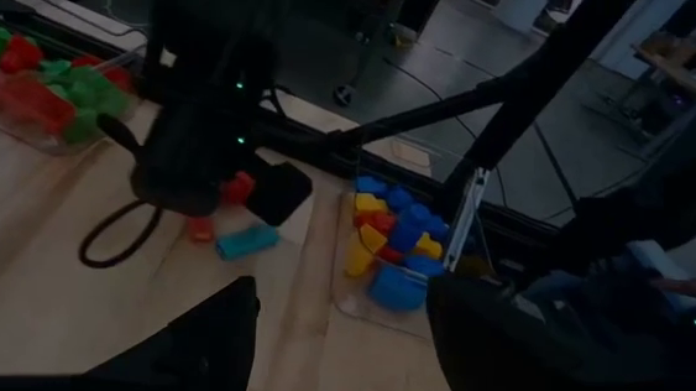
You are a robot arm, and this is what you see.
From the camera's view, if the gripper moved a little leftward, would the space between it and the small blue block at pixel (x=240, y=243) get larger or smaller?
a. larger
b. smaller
b. smaller
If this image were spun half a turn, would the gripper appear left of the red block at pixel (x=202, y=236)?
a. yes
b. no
a. yes
